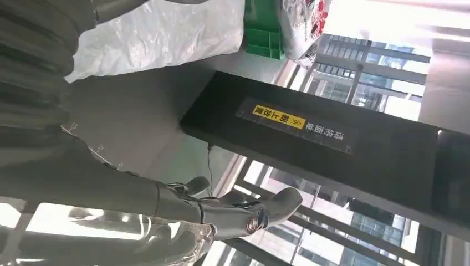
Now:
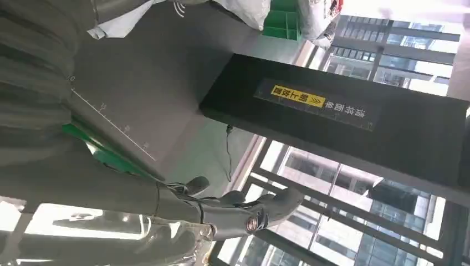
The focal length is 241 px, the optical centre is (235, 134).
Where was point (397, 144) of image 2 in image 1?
[375, 168]
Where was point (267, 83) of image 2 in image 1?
[249, 102]
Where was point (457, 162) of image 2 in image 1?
[430, 187]
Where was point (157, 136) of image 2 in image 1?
[134, 155]
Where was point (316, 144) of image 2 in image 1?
[297, 166]
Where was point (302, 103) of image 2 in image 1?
[283, 124]
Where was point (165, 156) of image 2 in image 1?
[142, 175]
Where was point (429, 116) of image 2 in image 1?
[404, 140]
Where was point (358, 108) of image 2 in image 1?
[337, 130]
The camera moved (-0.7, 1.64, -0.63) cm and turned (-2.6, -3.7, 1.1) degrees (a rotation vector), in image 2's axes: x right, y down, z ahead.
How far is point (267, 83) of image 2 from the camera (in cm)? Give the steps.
Match in image 1: (249, 102)
Lens distortion: small
Without the rotation = (249, 102) rotated by (2.6, 3.7, -1.1) degrees = (264, 90)
Disparity in y = 90 - 83 = 7 px, too small to triangulate
Estimated depth ≈ 47.3 cm
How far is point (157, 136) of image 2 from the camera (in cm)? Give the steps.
Match in image 1: (134, 155)
Lens distortion: small
Without the rotation = (134, 155) rotated by (2.6, 3.7, -1.1) degrees = (152, 145)
Disparity in y = 145 - 136 = 9 px, too small to triangulate
Estimated depth ≈ 40.9 cm
